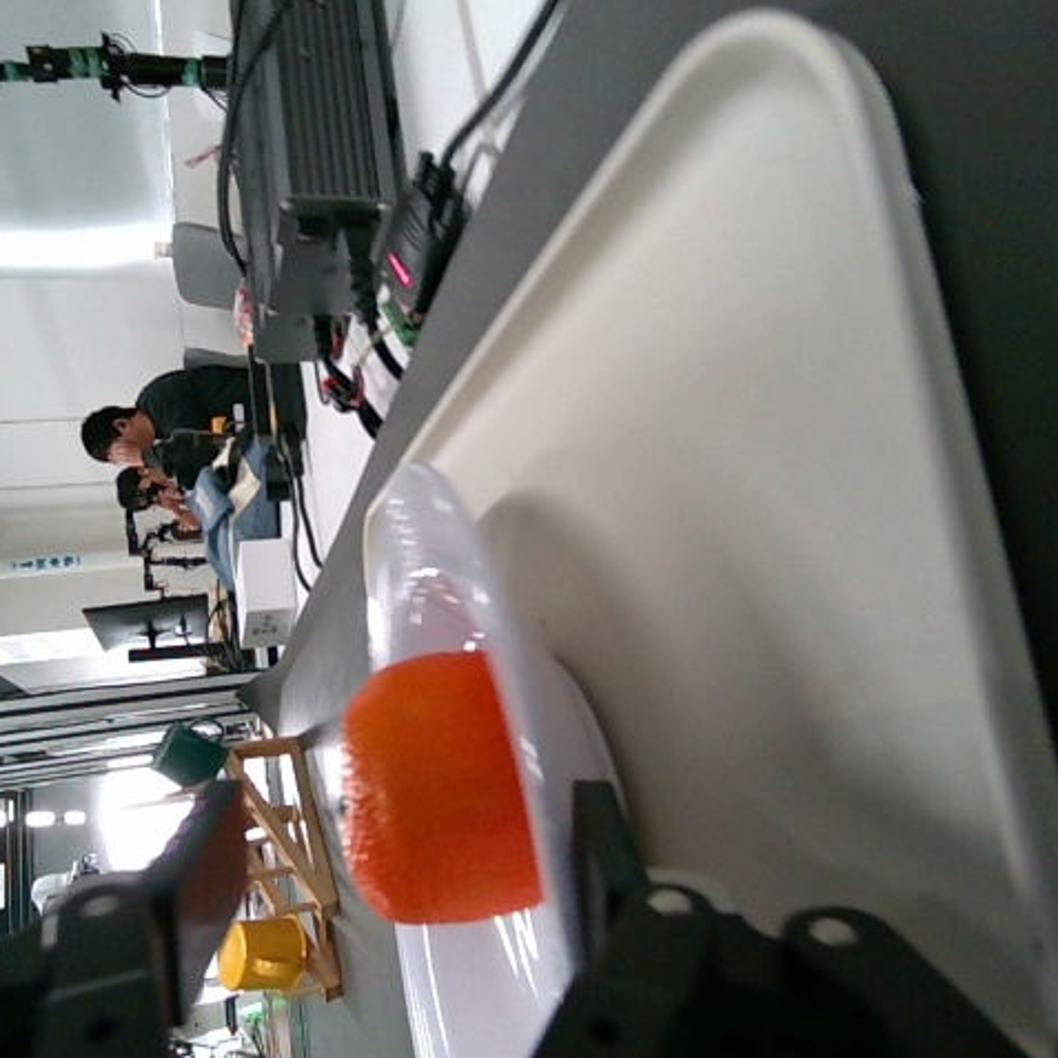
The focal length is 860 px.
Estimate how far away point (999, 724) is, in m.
0.099
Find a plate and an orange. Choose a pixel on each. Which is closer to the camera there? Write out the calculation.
Plate: at (486, 981), depth ≈ 30.5 cm
Orange: at (435, 819), depth ≈ 20.2 cm
Comparison: 20.2 < 30.5
Answer: orange
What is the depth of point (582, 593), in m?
0.226
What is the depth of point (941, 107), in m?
0.111
